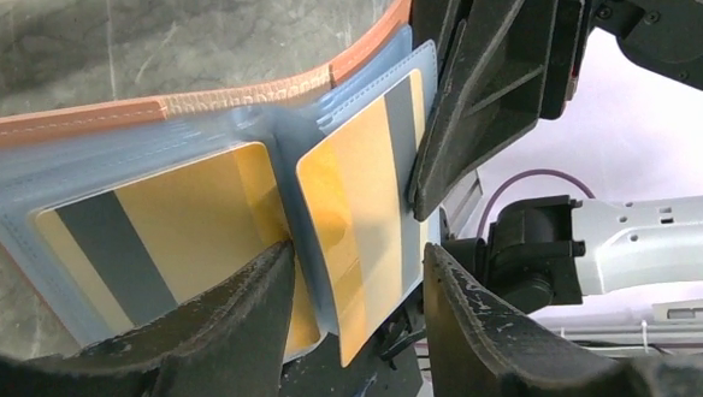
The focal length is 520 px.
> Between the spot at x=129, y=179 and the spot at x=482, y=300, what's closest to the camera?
the spot at x=482, y=300
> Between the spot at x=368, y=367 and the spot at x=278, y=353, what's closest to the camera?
the spot at x=278, y=353
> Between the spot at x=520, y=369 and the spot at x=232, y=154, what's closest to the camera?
the spot at x=520, y=369
